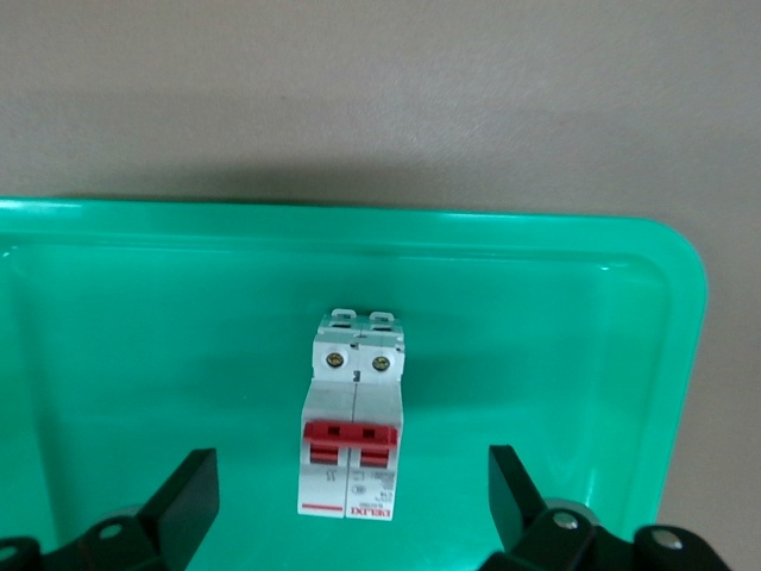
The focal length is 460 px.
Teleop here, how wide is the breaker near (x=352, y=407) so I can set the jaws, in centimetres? 3.5 cm.
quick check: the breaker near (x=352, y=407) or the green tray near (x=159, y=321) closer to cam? The breaker.
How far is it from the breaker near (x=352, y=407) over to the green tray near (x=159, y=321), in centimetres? 11.2 cm.
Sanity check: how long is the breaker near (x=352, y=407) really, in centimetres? 8.2 cm.
